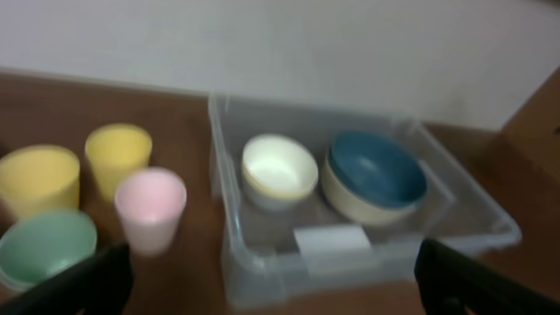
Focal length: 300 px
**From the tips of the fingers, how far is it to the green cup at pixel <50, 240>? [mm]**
315mm

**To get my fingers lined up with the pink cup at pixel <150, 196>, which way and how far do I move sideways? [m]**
left by 0.147m

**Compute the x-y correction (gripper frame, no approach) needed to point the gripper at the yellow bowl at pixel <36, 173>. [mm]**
left by 276mm, down by 108mm

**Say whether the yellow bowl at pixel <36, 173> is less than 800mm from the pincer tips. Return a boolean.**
true

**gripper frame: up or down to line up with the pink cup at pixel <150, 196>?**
down

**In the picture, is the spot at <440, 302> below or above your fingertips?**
below

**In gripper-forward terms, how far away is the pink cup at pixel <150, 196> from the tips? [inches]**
9.4in

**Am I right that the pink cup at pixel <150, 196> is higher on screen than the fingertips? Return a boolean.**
true

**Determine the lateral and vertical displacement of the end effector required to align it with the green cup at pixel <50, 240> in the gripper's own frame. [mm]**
left by 226mm, down by 148mm

